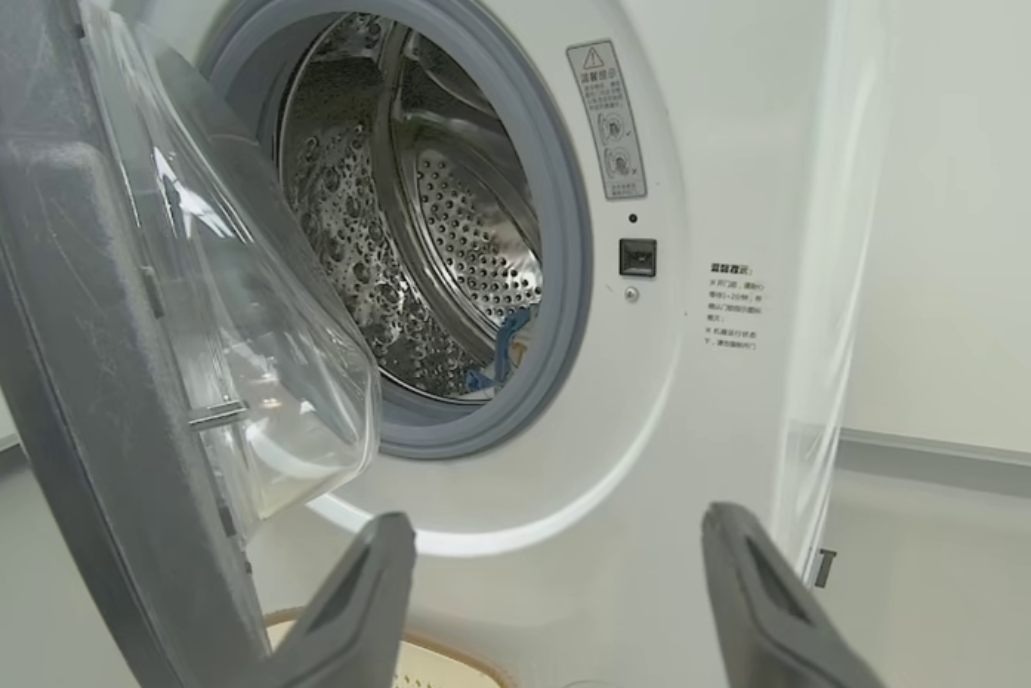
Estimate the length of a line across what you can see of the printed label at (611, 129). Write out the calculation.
Physical size ≈ 8.3 cm
Endpoints: (588, 43), (631, 199)
Apparent size = √((631 − 588)² + (199 − 43)²) = 162 px
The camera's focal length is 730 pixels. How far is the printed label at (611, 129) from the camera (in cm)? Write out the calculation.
Depth = focal length × physical size / apparent size = 730 × 8.3 / 162 = 37.4 cm
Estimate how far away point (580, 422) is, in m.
0.50
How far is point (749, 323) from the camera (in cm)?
39.7
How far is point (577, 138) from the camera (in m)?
0.41
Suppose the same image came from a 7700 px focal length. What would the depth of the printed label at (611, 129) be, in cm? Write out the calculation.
Depth = focal length × physical size / apparent size = 7700 × 8.3 / 162 = 394.5 cm
